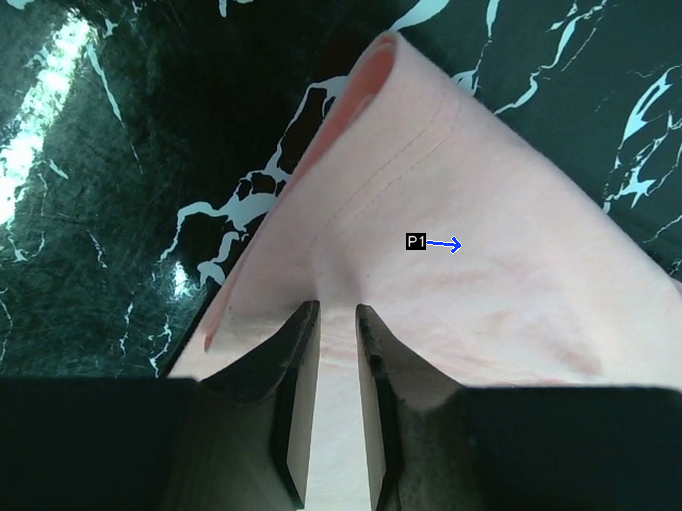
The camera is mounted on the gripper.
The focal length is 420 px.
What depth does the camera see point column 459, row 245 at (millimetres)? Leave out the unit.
155
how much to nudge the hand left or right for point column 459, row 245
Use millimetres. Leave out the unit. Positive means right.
+45
